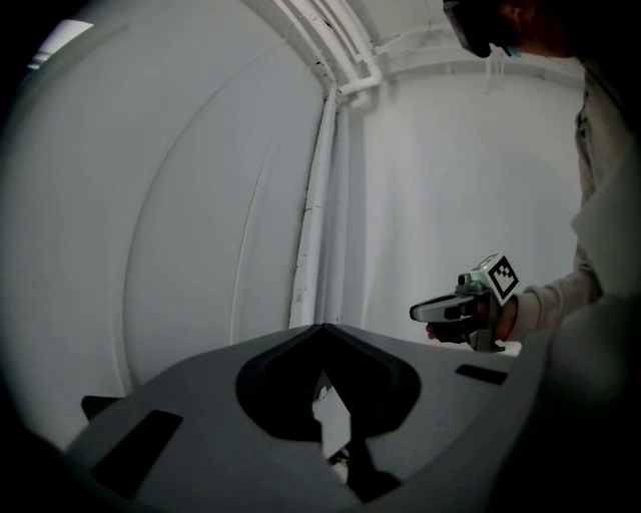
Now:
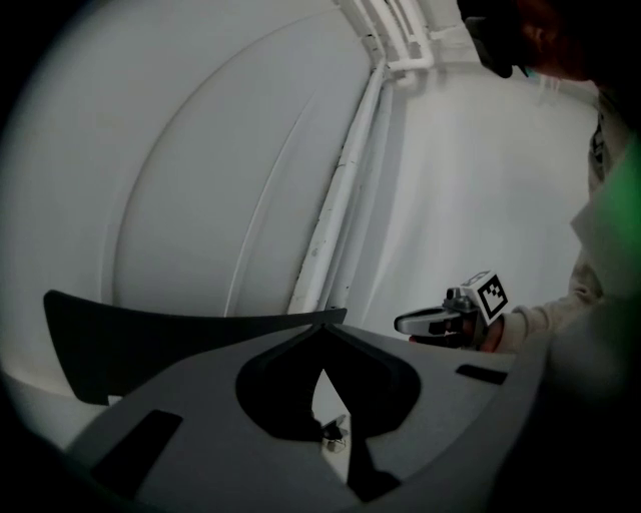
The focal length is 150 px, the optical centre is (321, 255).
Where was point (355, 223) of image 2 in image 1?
[332, 258]
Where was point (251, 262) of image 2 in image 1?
[243, 323]
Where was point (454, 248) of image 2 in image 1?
[431, 257]
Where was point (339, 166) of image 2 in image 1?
[306, 210]
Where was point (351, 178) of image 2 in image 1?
[319, 222]
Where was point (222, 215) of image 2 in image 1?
[208, 292]
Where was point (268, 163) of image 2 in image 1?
[239, 231]
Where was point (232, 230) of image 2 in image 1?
[220, 302]
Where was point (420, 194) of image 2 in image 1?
[389, 212]
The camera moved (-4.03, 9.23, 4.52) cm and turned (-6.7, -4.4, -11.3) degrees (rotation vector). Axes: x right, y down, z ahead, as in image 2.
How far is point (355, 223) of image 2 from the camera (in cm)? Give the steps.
Match in image 1: (332, 258)
Lens distortion: small
Corrected for the turn = (332, 258) rotated by (6.7, 4.4, 11.3) degrees = (345, 244)
Parallax in y = 244 − 223 = 21 px
Pixels from centre = 244 − 255 = -11 px
Depth = (focal length × move down − pixels from centre × move ahead) / parallax = (150 × 9.23 − (-11) × 4.52) / 21 = (1384.5 − (-49.72)) / 21 = 1434.22 / 21 = 68.3 cm
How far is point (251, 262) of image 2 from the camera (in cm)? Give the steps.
Match in image 1: (243, 323)
Lens distortion: too large to triangulate
Depth ≈ 40.4 cm
